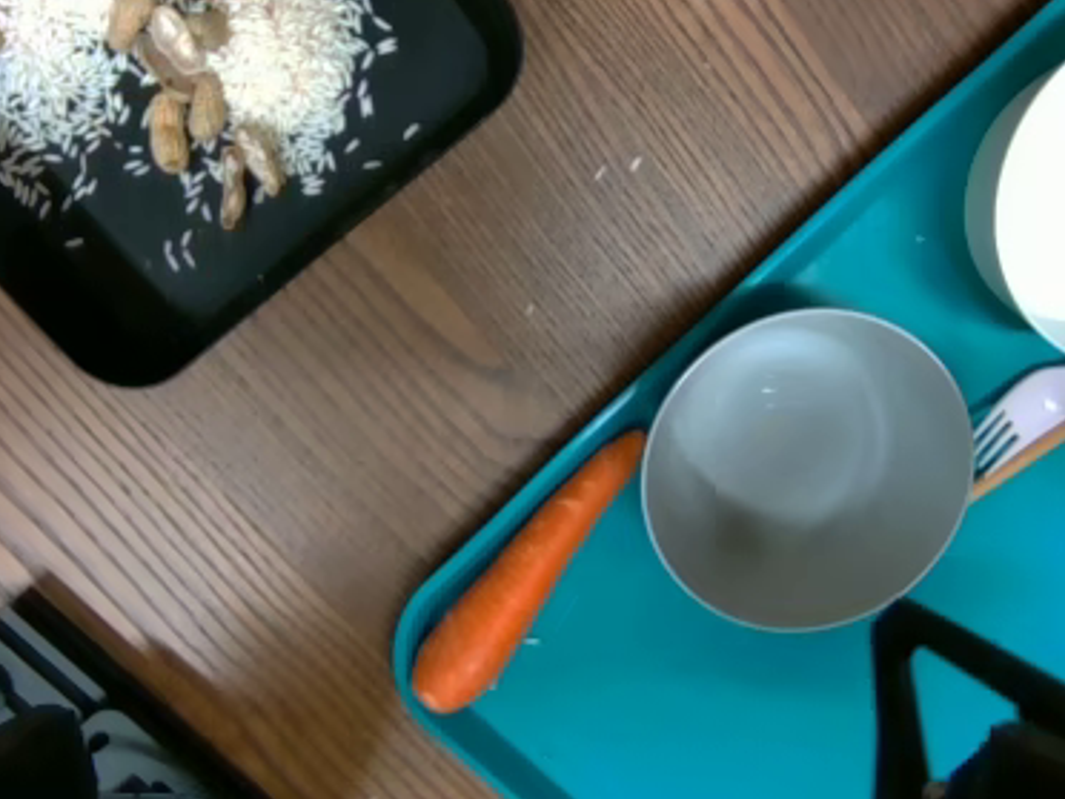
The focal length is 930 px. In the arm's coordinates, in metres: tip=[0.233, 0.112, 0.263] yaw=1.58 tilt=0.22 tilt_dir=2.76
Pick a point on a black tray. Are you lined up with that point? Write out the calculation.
Black tray: at (135, 313)
Where the gripper would land: (476, 340)
Error right in the picture ≈ -0.125 m
Error up in the picture ≈ 0.011 m
Picture right, in the arm's axes = (cos(yaw), sin(yaw)) = (cos(1.58), sin(1.58)) = (-0.009, 1.000)
Picture up, in the arm's axes = (-sin(yaw), cos(yaw)) = (-1.000, -0.009)
Move = error right × picture right + error up × picture up = -0.125 × (-0.009, 1.000) + 0.011 × (-1.000, -0.009) = (-0.010, -0.125) m
Target = tip + move = (0.233, 0.112) + (-0.010, -0.125) = (0.223, -0.013) m
Distance to move = √((-0.010)² + (-0.125)²) = 0.125 m
Lined up (within 0.02 m)? 0.125 ≥ 0.02, so no
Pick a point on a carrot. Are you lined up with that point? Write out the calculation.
Carrot: at (470, 642)
Where the gripper would land: (476, 340)
Error right in the picture ≈ -0.003 m
Error up in the picture ≈ -0.114 m
Picture right, in the arm's axes = (cos(yaw), sin(yaw)) = (cos(1.58), sin(1.58)) = (-0.009, 1.000)
Picture up, in the arm's axes = (-sin(yaw), cos(yaw)) = (-1.000, -0.009)
Move = error right × picture right + error up × picture up = -0.003 × (-0.009, 1.000) + (-0.114) × (-1.000, -0.009) = (0.114, -0.002) m
Target = tip + move = (0.233, 0.112) + (0.114, -0.002) = (0.347, 0.110) m
Distance to move = √(0.114² + (-0.002)²) = 0.114 m
Lined up (within 0.02 m)? 0.114 ≥ 0.02, so no
